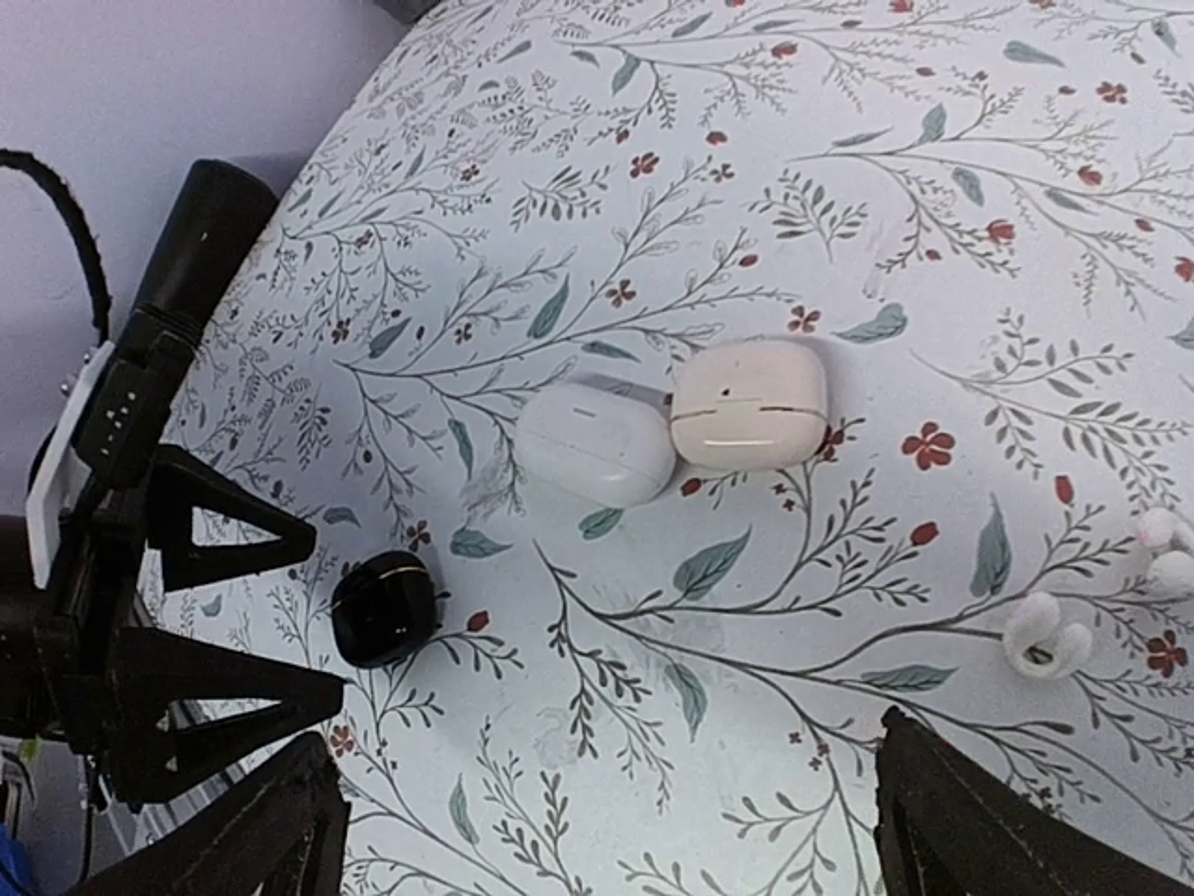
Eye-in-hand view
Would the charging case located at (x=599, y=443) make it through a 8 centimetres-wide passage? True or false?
True.
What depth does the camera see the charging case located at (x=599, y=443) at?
Approximately 22 centimetres.
